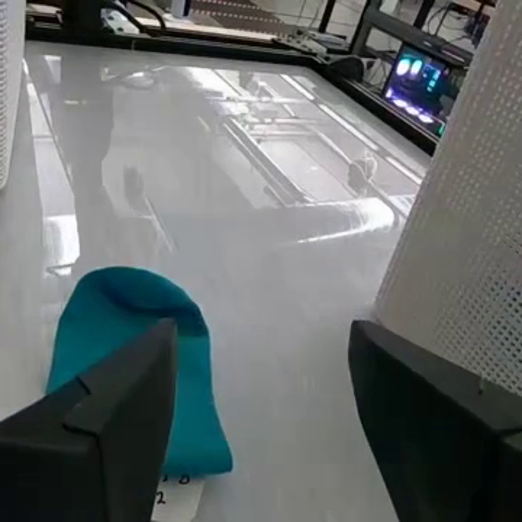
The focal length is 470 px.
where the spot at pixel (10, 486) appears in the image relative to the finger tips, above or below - Below.
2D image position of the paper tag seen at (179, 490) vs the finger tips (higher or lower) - Lower.
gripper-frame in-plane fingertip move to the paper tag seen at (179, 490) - Left 2.9 cm, down 10.6 cm.
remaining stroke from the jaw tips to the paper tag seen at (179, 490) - 5.7 cm.
